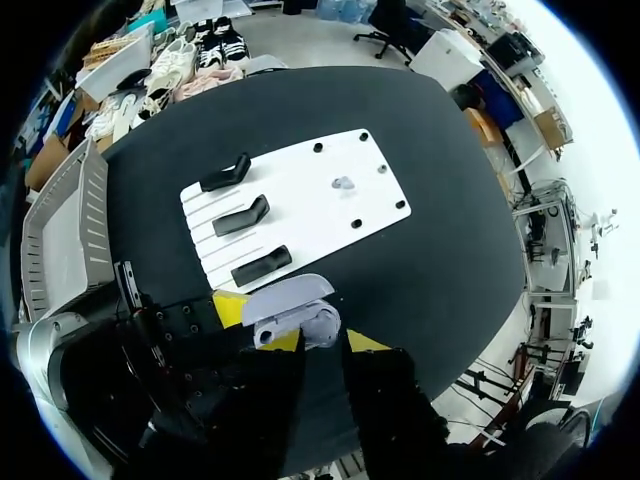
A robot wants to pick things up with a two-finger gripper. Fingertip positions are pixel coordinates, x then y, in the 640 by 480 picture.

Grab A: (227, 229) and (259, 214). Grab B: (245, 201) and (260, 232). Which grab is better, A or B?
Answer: B

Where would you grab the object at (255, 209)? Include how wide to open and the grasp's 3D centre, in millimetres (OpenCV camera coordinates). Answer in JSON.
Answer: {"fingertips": [[236, 206], [250, 237]], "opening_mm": 43, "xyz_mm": [-97, -35, 237]}

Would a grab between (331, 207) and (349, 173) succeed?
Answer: Yes

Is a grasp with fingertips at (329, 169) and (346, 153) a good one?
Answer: No

